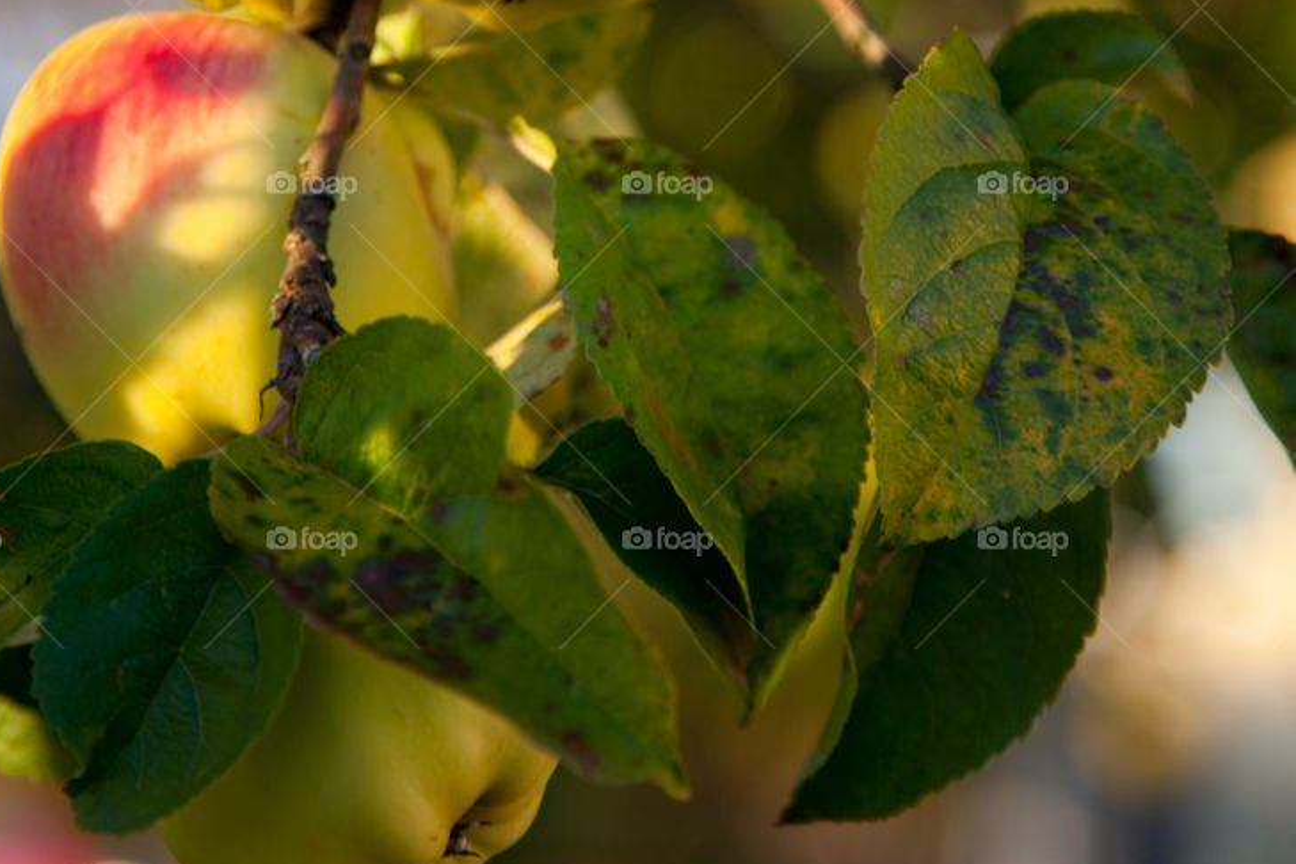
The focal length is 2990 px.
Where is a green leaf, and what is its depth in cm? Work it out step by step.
Location: (719, 370)
Endpoints: (614, 143), (818, 598)
Apparent size = √((818 - 614)² + (598 - 143)²) = 499 px
Real size ≈ 6.6 cm
Depth = focal length · real size / apparent size = 2990 · 6.6 / 499 = 39.5 cm
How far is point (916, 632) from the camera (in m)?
0.415
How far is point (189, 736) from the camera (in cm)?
37.2
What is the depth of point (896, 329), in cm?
37.5
